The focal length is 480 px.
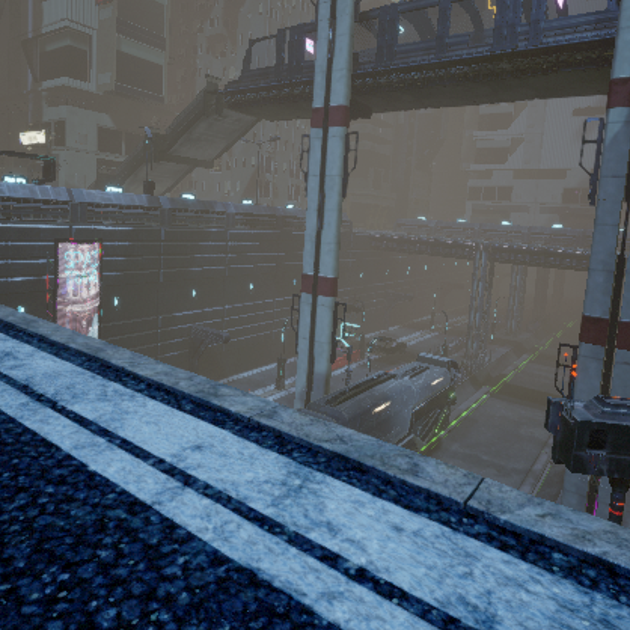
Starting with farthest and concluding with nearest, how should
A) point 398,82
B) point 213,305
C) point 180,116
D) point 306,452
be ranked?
point 213,305
point 180,116
point 398,82
point 306,452

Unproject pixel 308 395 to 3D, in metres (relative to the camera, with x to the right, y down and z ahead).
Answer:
(-0.34, 4.32, 27.53)

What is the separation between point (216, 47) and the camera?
61.3 meters

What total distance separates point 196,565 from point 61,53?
55521mm

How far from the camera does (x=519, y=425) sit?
1448 inches

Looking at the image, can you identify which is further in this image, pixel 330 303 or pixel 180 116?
pixel 180 116

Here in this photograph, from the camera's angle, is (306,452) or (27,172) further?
(27,172)

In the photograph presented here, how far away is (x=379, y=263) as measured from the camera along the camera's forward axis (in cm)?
5703

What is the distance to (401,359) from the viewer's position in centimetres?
4826

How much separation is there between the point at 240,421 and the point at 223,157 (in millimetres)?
64813

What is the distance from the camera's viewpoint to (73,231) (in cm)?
2756

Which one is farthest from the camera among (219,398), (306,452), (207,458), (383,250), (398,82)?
(383,250)

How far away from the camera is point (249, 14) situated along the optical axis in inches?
2172

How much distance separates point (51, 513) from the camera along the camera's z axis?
1.93 m

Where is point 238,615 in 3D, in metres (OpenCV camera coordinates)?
(-0.22, 0.86, 1.51)

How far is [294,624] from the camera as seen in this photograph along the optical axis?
1494 mm

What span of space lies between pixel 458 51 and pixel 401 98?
4.64m

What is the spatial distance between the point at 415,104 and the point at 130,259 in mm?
19947

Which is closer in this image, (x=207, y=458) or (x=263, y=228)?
(x=207, y=458)

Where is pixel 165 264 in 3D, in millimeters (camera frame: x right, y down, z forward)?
(-10189, -3621, 32917)

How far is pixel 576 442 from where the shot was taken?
10808 millimetres

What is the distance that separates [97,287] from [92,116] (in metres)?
25.8

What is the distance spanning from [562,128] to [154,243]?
72219mm
